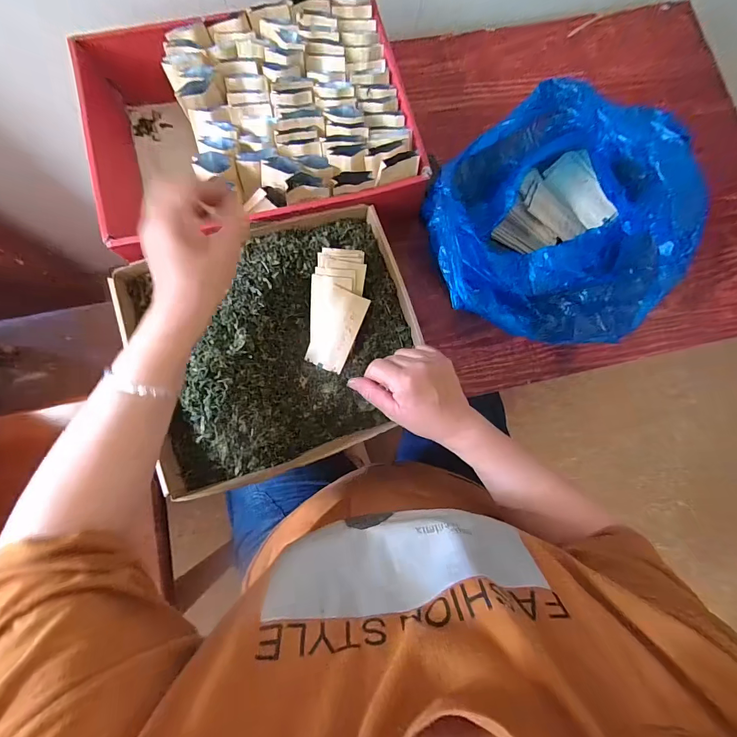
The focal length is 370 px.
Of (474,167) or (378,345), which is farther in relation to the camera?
(474,167)

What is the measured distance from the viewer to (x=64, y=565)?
0.252 m

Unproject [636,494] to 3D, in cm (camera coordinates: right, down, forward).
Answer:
(78.3, 37.0, 107.4)

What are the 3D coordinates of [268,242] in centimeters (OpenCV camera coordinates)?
(-12.4, -15.6, 45.5)

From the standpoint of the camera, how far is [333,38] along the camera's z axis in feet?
1.563

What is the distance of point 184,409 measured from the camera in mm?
421

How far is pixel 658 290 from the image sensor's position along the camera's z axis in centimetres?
46.6

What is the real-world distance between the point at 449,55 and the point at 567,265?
0.420 m

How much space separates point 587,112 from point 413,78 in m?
0.299

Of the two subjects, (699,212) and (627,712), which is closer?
(627,712)

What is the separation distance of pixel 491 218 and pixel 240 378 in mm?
396

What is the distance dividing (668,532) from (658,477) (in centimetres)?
20.1

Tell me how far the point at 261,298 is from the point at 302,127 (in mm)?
218

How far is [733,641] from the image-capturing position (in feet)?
0.738

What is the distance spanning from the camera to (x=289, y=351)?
489 mm

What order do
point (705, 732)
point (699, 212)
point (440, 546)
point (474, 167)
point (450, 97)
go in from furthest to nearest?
point (450, 97), point (474, 167), point (699, 212), point (440, 546), point (705, 732)

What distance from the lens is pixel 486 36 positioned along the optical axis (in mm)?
624

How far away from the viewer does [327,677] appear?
21.5 centimetres

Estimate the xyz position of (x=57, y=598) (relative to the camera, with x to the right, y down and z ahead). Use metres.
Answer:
(-0.195, 0.144, 0.230)

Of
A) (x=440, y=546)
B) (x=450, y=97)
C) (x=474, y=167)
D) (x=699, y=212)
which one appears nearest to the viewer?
(x=440, y=546)

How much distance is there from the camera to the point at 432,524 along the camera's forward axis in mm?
320

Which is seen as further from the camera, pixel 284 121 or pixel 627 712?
pixel 284 121

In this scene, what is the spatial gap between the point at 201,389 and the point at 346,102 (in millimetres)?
393
